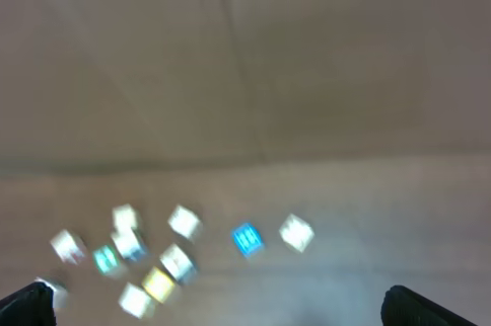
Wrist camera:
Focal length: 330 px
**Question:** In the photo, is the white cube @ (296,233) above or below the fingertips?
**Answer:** Above

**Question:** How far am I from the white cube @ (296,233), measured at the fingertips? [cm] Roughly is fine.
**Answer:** 34 centimetres

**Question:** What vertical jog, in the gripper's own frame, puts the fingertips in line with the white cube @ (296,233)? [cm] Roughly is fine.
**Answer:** Down: 16 centimetres

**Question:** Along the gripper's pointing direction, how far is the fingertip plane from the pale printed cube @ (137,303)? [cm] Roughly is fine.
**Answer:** 25 centimetres

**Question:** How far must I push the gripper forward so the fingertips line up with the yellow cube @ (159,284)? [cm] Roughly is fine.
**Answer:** 26 centimetres

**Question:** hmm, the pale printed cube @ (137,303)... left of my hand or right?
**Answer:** Left

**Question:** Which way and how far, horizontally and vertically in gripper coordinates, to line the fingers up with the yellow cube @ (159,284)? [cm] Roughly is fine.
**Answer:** Left: 9 centimetres; down: 23 centimetres

